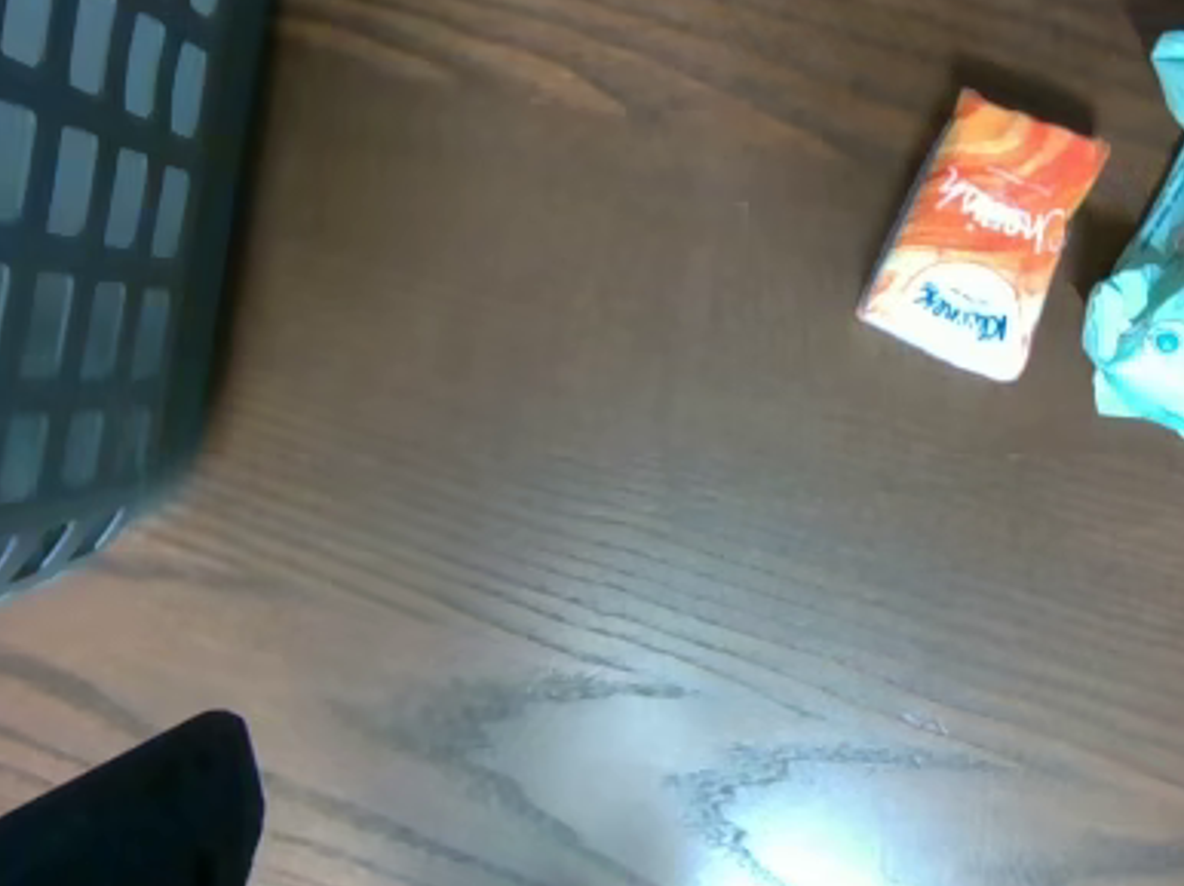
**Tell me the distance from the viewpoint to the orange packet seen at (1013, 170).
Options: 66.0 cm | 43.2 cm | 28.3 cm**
28.3 cm

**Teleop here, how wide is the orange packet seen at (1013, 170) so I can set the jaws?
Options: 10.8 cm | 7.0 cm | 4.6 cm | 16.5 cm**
4.6 cm

